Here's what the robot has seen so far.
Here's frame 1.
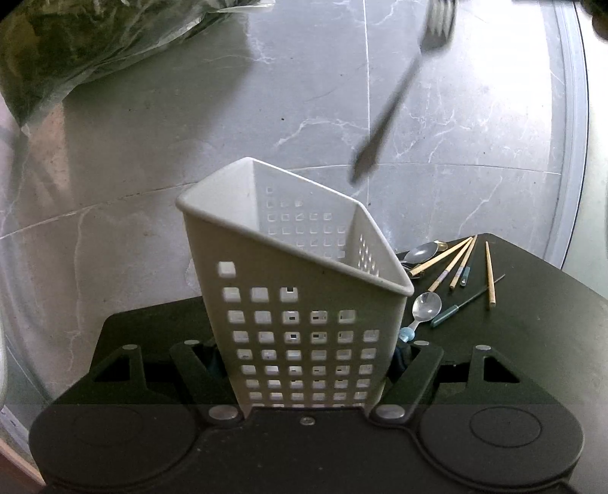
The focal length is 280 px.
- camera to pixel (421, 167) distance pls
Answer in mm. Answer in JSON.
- {"estimate_mm": 373}
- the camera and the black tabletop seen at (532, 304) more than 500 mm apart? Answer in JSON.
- {"estimate": false}
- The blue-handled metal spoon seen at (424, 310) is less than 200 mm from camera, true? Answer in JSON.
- {"estimate": false}
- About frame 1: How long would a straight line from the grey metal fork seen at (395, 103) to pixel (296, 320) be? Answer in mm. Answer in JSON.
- {"estimate_mm": 338}
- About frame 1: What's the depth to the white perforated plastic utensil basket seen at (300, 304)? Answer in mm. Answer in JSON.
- {"estimate_mm": 92}
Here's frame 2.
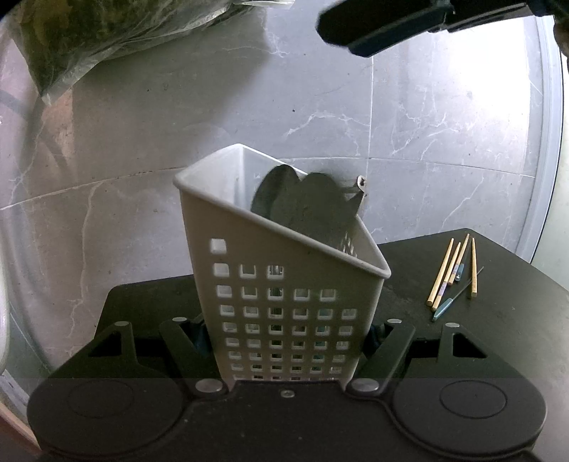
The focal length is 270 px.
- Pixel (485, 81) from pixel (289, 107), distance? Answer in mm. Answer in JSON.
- {"estimate_mm": 438}
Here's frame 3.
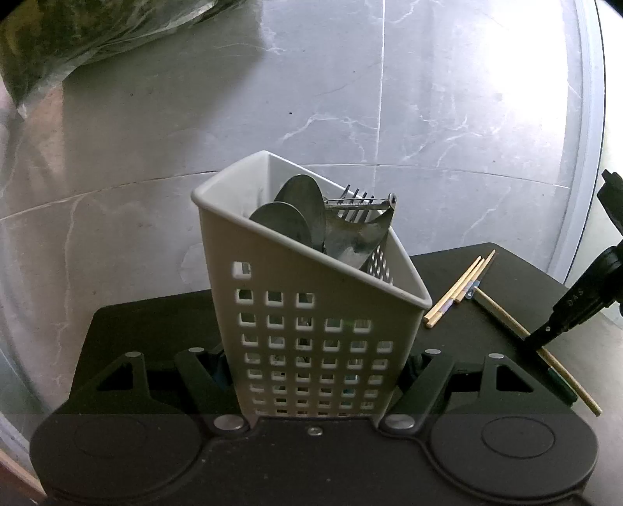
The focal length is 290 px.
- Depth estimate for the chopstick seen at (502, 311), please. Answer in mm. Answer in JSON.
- {"estimate_mm": 281}
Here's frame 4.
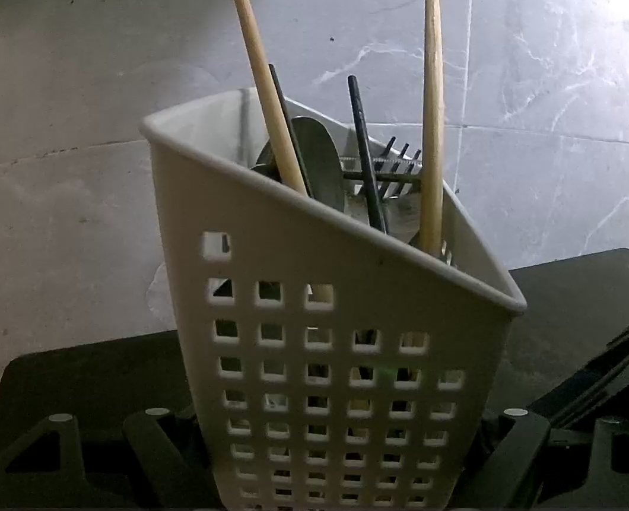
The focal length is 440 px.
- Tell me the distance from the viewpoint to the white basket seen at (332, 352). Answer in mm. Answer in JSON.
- {"estimate_mm": 86}
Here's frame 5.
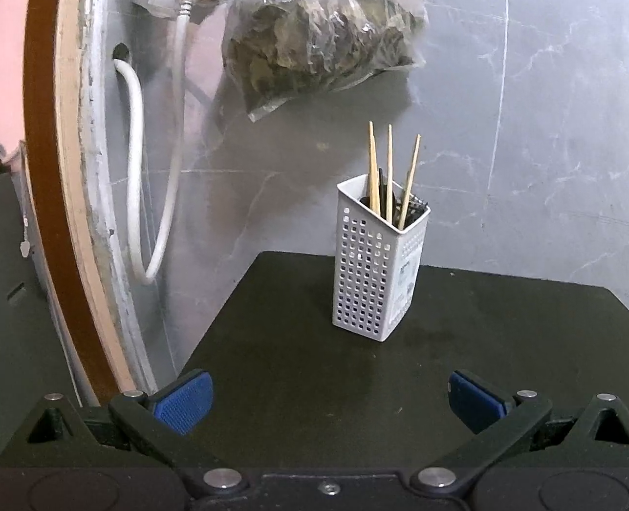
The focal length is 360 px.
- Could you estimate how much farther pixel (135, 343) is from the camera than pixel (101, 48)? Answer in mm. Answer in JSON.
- {"estimate_mm": 281}
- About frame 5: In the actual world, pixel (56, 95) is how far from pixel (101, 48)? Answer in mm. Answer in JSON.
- {"estimate_mm": 124}
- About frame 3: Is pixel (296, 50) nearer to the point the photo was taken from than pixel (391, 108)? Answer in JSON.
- {"estimate": true}
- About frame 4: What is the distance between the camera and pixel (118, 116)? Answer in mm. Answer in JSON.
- {"estimate_mm": 229}
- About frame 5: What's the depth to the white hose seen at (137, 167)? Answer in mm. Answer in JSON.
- {"estimate_mm": 591}
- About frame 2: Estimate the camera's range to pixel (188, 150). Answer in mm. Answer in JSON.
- {"estimate_mm": 263}
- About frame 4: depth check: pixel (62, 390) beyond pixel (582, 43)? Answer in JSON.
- {"estimate": false}
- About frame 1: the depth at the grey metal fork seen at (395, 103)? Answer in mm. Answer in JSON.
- {"estimate_mm": 317}
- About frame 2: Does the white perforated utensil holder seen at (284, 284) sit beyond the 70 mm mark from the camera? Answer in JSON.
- {"estimate": true}
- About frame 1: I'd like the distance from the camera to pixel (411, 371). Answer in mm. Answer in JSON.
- {"estimate_mm": 78}
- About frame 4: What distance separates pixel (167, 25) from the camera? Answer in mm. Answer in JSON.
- {"estimate_mm": 217}
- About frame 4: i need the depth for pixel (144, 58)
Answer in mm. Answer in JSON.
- {"estimate_mm": 220}
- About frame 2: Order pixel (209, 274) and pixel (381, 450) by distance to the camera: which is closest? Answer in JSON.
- {"estimate": "pixel (381, 450)"}
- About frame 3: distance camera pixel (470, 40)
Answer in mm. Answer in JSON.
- {"estimate_mm": 283}
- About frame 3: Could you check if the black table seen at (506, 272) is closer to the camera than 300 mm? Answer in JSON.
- {"estimate": false}
